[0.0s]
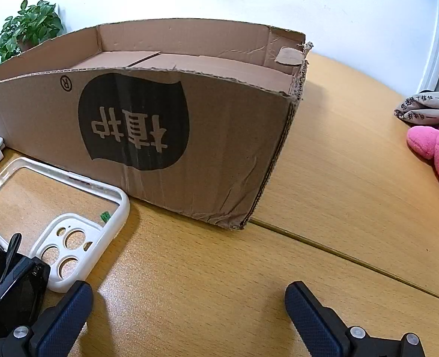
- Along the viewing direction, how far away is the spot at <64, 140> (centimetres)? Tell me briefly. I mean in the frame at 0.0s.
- Close to 13.0 centimeters.
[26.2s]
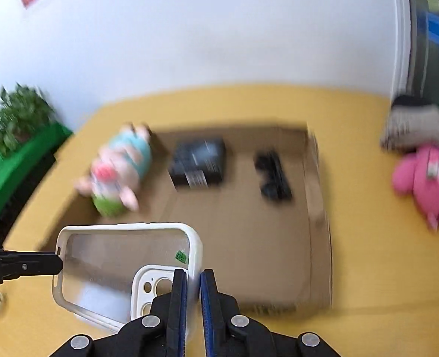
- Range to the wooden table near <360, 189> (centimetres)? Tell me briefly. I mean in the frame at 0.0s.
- Estimated at 17.0 centimeters.
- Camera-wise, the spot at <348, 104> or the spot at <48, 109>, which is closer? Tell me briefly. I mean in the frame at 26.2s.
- the spot at <348, 104>
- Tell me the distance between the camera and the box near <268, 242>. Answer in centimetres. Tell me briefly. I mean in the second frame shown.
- Depth: 34.4 centimeters.
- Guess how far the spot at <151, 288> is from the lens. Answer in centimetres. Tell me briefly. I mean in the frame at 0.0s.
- Its depth is about 10.0 centimeters.
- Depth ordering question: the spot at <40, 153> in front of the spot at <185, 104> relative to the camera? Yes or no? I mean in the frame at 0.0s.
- no
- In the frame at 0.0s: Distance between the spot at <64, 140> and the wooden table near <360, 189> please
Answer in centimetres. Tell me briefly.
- My estimate is 23.3 centimeters.
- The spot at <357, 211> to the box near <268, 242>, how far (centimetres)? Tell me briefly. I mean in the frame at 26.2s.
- Best guess: 19.2 centimeters.
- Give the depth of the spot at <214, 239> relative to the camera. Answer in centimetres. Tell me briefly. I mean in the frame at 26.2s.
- Roughly 36.1 centimeters.
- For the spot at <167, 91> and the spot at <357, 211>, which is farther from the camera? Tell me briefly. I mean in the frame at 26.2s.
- The spot at <167, 91> is farther.
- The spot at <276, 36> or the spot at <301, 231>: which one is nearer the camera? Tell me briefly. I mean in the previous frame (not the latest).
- I'd say the spot at <301, 231>.
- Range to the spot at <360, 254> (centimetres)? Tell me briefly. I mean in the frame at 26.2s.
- Around 31.1 centimeters.
